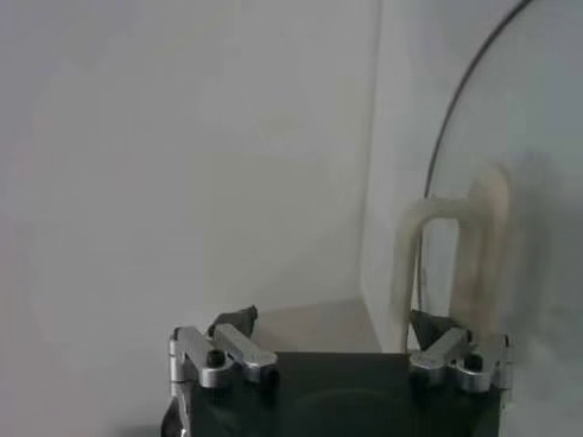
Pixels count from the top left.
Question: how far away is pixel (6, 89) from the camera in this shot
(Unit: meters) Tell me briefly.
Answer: From the lens, pixel (6, 89) is about 0.535 meters away.

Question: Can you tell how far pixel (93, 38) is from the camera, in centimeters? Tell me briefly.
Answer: The distance from the camera to pixel (93, 38) is 51.8 centimeters.

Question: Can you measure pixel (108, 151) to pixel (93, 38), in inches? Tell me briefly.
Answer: Between pixel (108, 151) and pixel (93, 38), the distance is 5.7 inches.

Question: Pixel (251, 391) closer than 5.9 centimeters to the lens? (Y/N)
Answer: N

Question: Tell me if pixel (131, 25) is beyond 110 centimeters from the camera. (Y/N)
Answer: N

